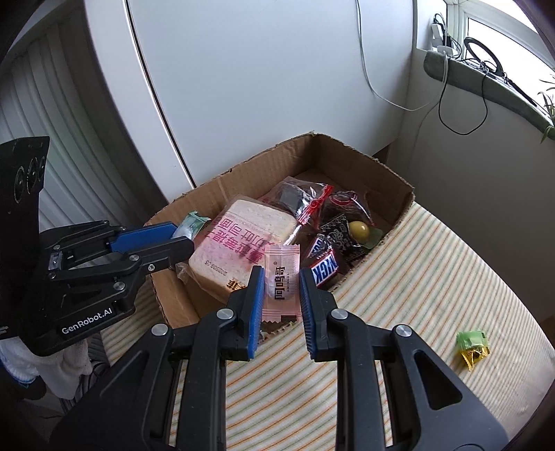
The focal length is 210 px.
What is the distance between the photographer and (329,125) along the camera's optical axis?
0.357 m

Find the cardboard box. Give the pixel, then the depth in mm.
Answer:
(243,180), 259 mm

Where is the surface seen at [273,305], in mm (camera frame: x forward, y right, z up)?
(114, -3, -49)

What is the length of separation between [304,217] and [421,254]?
149 mm

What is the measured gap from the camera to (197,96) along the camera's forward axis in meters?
0.193

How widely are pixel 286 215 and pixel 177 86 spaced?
0.601 ft

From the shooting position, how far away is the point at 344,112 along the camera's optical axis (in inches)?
14.19

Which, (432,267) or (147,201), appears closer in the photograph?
(432,267)

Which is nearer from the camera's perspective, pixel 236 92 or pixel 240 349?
pixel 240 349

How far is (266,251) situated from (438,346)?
20.2cm

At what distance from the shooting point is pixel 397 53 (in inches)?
13.14

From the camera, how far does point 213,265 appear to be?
0.608 feet

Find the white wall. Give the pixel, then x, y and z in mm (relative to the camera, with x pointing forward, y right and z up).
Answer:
(260, 87), at (233, -24, 168)

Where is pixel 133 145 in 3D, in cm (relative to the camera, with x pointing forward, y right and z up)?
(17.3, -15.0, 7.6)

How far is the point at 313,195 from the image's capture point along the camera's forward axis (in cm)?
22.8

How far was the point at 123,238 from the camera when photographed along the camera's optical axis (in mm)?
131

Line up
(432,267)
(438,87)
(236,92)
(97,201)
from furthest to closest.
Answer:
(438,87) > (97,201) > (236,92) > (432,267)

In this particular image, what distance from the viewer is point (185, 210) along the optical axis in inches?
9.02

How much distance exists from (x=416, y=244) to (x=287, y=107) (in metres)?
0.254
